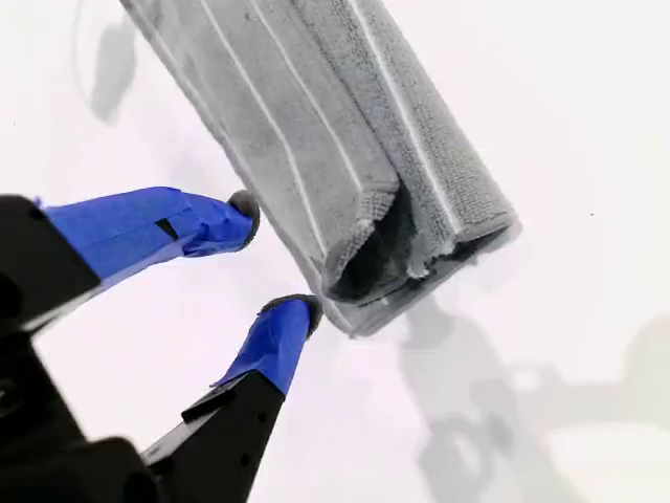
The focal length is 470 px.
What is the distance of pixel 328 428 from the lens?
28.2 centimetres

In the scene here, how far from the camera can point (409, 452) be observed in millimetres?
250

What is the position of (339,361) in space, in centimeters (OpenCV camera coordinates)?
(0.0, 6.3, 27.1)

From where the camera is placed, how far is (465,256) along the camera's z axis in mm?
219

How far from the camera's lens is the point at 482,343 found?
220 millimetres

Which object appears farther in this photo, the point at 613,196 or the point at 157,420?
the point at 157,420

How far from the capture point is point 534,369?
0.208 meters

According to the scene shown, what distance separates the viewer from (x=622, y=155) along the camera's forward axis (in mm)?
178

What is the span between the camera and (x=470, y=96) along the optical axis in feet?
0.676

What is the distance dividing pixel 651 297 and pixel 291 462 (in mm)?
227

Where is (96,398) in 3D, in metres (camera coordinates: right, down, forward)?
(-0.227, 0.138, 0.446)

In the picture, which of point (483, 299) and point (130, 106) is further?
point (130, 106)

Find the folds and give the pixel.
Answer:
(382, 246)

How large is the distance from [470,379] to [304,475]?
137 mm

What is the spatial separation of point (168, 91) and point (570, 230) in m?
0.275

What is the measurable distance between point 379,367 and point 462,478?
0.217 feet

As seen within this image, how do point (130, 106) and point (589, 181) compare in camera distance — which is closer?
point (589, 181)

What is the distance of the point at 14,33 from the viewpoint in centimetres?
46.2
